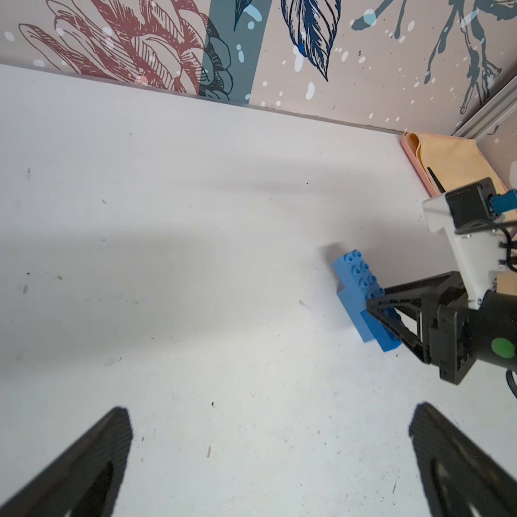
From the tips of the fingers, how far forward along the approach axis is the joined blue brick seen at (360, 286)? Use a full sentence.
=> The along-axis distance from the fingertips to the joined blue brick seen at (360, 286) works out to 0.214 m.
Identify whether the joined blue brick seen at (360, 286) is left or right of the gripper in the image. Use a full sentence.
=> Relative to my fingers, the joined blue brick seen at (360, 286) is on my right.
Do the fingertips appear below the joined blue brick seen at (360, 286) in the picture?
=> Yes.
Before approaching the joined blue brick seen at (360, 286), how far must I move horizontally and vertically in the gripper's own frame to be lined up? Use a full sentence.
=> Aligning the claw with the joined blue brick seen at (360, 286) in the end effector's frame takes 0.104 m right and 0.091 m down.
